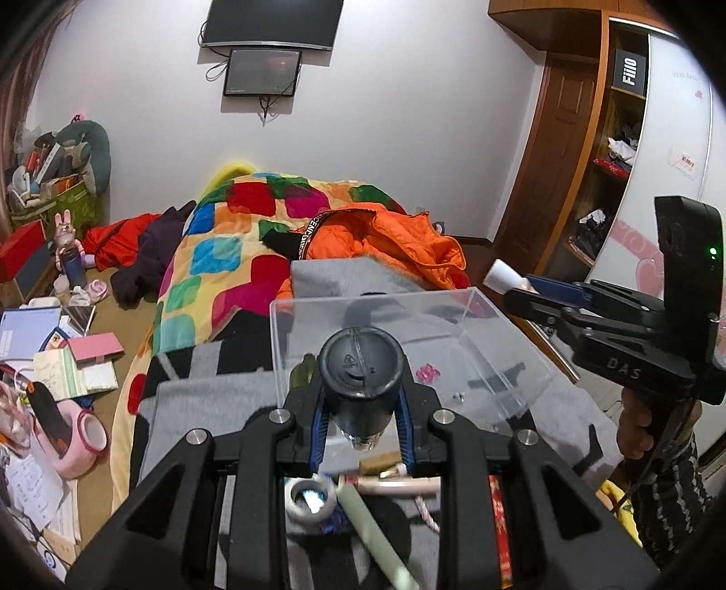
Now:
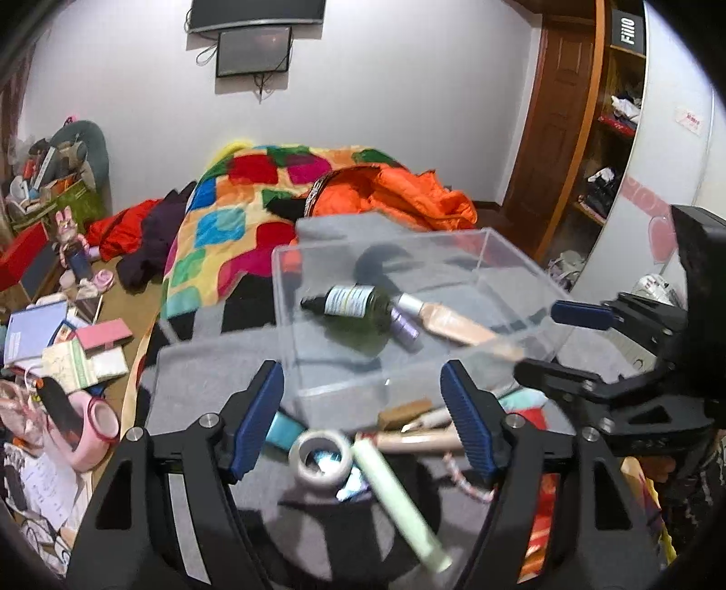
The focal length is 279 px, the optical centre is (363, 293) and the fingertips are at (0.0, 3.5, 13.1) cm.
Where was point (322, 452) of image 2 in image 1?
[309, 491]
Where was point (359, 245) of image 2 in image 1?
[350, 294]
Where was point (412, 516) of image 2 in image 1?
[386, 547]
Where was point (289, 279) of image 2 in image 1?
[281, 321]
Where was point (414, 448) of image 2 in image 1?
[390, 491]
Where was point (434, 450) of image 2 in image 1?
[408, 494]
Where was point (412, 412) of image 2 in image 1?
[389, 461]
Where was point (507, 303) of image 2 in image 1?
[486, 358]
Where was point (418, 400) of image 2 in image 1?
[395, 450]
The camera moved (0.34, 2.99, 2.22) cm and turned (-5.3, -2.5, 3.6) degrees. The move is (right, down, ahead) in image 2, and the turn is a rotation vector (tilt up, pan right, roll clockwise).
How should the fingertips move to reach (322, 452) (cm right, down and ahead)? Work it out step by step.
Same point in image 1: (309, 491)
Lens distortion: too large to triangulate
Estimated depth ≈ 16.5 cm
Right of the camera ≈ -2.8 cm
Down from the camera ≈ 10.8 cm
From the fingertips = (right, down, depth) - fingertips = (-2.8, 10.8, 16.5) - (0.0, 3.5, 13.1) = (-2.8, 7.3, 3.4) cm
Between the fingers? no
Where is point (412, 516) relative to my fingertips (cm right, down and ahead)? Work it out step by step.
Same point in image 1: (386, 547)
Lens distortion: too large to triangulate
Estimated depth ≈ 12.5 cm
Right of the camera ≈ 3.0 cm
Down from the camera ≈ 13.3 cm
From the fingertips = (right, down, depth) - fingertips = (3.0, 13.3, 12.5) - (0.0, 3.5, 13.1) = (3.0, 9.8, -0.6) cm
Between the fingers? no
